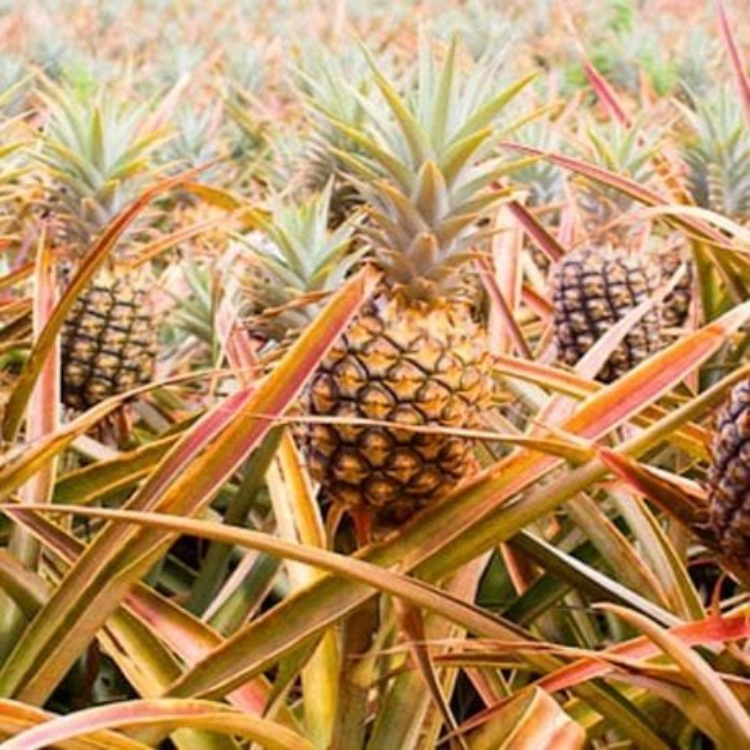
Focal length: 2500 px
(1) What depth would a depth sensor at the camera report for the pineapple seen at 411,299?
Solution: Around 1.79 meters
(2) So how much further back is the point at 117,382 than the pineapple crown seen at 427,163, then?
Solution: Around 0.39 meters
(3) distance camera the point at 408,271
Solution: Around 1.80 meters
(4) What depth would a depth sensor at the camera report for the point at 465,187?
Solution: Around 1.81 meters
